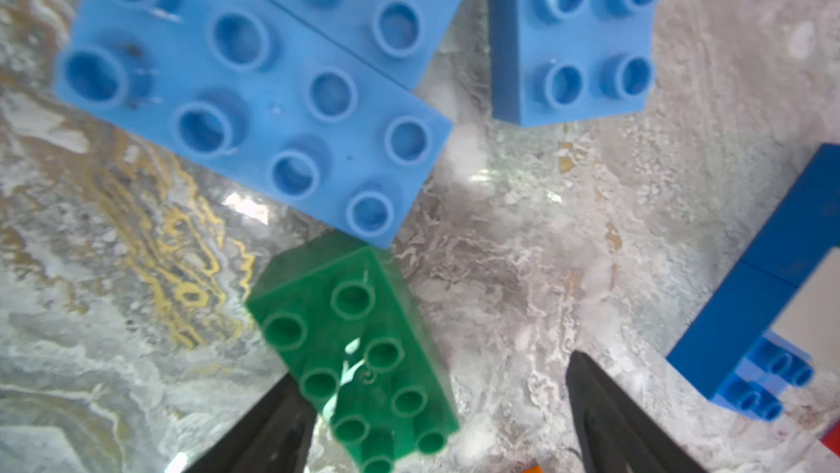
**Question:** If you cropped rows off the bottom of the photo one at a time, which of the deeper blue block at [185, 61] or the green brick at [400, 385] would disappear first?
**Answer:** The green brick

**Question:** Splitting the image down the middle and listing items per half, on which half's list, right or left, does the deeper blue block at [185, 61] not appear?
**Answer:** Right

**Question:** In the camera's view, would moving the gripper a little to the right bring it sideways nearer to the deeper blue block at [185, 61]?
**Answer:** No

